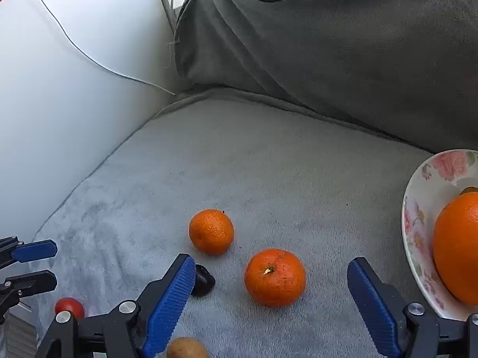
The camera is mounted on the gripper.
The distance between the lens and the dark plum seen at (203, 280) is 16cm.
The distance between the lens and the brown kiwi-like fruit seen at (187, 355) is 12cm.
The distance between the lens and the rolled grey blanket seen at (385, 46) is 17cm.
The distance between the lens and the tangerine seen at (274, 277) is 14cm.
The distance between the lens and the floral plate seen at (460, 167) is 17cm.
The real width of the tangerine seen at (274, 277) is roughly 4cm.
